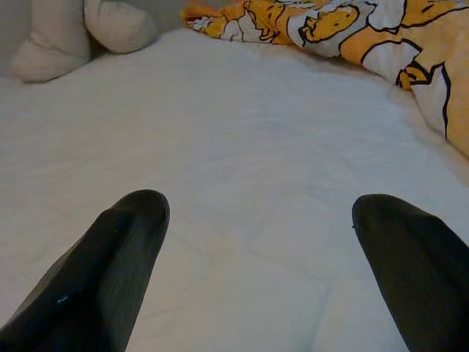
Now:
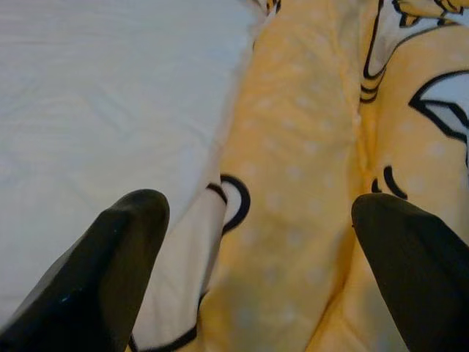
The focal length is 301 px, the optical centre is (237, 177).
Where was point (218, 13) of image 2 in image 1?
[349, 92]
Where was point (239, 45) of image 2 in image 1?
[398, 115]
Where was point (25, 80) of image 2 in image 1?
[238, 193]
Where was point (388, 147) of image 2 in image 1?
out of view
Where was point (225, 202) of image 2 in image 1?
out of view
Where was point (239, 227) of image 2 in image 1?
out of view
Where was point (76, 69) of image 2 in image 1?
[274, 172]
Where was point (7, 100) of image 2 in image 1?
[241, 216]
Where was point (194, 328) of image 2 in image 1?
out of view
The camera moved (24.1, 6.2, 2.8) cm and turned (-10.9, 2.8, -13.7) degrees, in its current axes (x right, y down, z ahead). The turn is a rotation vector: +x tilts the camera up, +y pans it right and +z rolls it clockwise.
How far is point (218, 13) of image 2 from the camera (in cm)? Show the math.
Same point in image 1: (349, 92)
Lens distortion: small
Corrected for the turn = (349, 92) rotated by (10.9, -2.8, 13.7) degrees = (364, 58)
Disparity in x = 364 - 218 = 146 px
Pixels from centre = 364 - 237 = 127 px
Depth = (focal length * move right - pixels from centre * move ahead) / disparity = (301 * 24.1 - 127 * 2.8) / 146 = (7254.1 - 355.6) / 146 = 6898.5 / 146 = 47.2 cm
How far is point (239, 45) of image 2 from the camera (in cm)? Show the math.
Same point in image 1: (398, 115)
Lens distortion: small
Corrected for the turn = (398, 115) rotated by (10.9, -2.8, 13.7) degrees = (404, 95)
Disparity in x = 404 - 239 = 165 px
Pixels from centre = 404 - 237 = 167 px
Depth = (focal length * move right - pixels from centre * move ahead) / disparity = (301 * 24.1 - 167 * 2.8) / 165 = (7254.1 - 467.6) / 165 = 6786.5 / 165 = 41.1 cm
